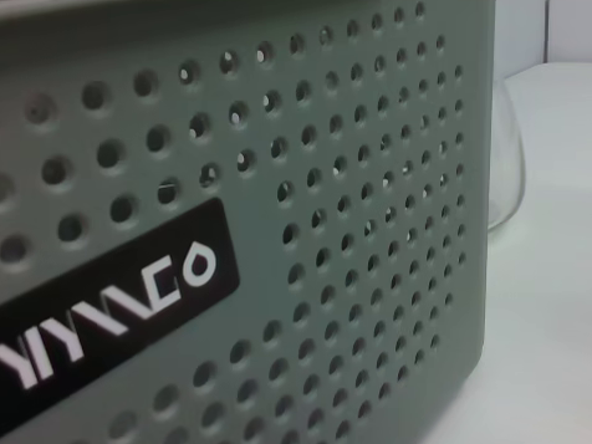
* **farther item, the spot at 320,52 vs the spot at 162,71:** spot at 320,52
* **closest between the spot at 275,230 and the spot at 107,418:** spot at 107,418
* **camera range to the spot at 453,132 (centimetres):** 22.6
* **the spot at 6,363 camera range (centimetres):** 12.7
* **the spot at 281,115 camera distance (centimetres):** 16.4
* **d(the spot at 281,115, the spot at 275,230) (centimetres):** 2.6
